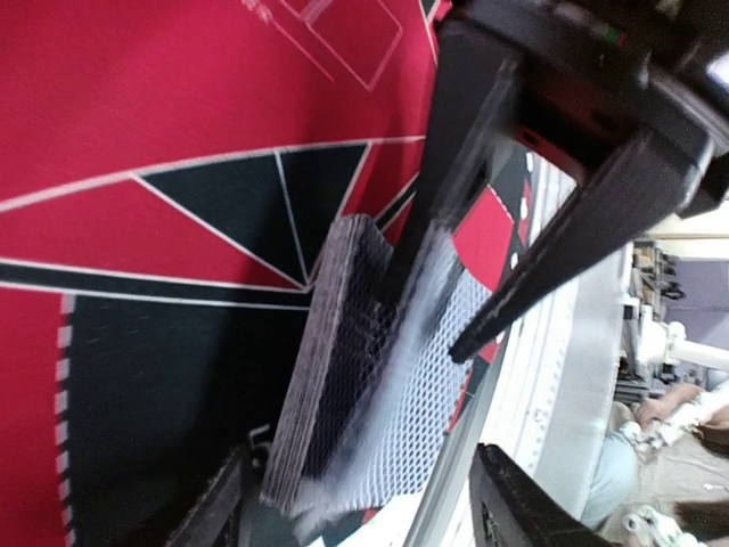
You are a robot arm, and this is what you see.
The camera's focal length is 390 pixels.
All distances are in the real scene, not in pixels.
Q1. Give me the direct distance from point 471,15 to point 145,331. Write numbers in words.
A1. Eleven centimetres

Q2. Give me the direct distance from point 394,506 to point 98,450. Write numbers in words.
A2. Thirteen centimetres

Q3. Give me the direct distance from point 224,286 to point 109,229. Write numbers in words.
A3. Three centimetres

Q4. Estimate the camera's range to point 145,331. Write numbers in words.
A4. Eight centimetres

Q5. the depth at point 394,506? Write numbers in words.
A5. Fifteen centimetres

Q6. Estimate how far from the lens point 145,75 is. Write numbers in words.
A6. Eight centimetres

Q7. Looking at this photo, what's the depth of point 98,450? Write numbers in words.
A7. Seven centimetres

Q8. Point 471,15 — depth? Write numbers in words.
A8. Eight centimetres

